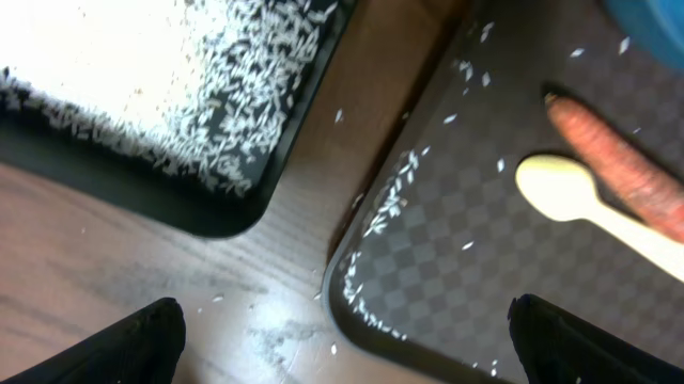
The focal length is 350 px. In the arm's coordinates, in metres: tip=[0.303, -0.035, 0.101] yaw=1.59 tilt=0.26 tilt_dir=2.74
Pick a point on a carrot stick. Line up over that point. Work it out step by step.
Carrot stick: at (644, 187)
Going straight down, the gripper lands at: (323, 211)
Error right in the picture ≈ 0.174 m
Error up in the picture ≈ 0.018 m
Picture right, in the arm's axes = (cos(yaw), sin(yaw)) = (cos(1.59), sin(1.59)) = (-0.019, 1.000)
Picture up, in the arm's axes = (-sin(yaw), cos(yaw)) = (-1.000, -0.019)
Move = error right × picture right + error up × picture up = 0.174 × (-0.019, 1.000) + 0.018 × (-1.000, -0.019) = (-0.021, 0.174) m
Goal = tip + move = (0.303, -0.035) + (-0.021, 0.174) = (0.282, 0.139) m
Length of the move = √((-0.021)² + 0.174²) = 0.175 m
Lined up before moving (within 0.02 m)? 0.175 ≥ 0.02, so no
